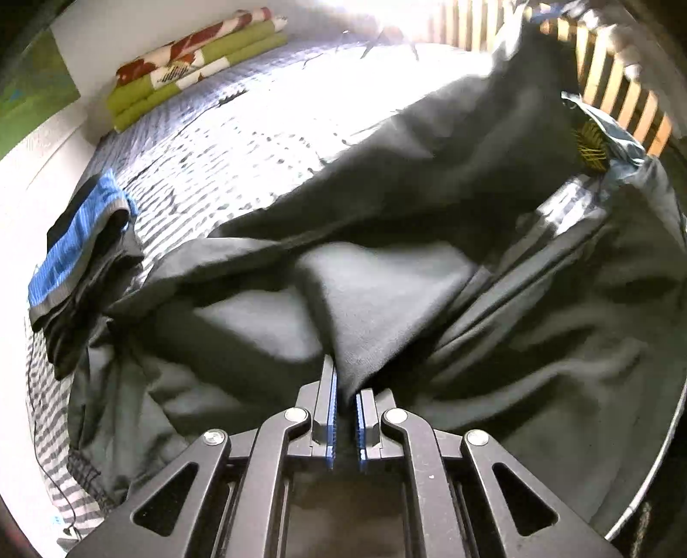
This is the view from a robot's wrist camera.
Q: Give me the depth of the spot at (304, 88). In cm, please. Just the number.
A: 42.0
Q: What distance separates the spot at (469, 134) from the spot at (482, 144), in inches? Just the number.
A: 0.5
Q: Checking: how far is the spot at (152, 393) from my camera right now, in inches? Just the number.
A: 6.4
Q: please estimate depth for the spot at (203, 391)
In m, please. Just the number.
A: 0.161
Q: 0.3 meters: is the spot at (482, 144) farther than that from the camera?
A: no
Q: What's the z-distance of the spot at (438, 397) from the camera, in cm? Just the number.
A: 13.3
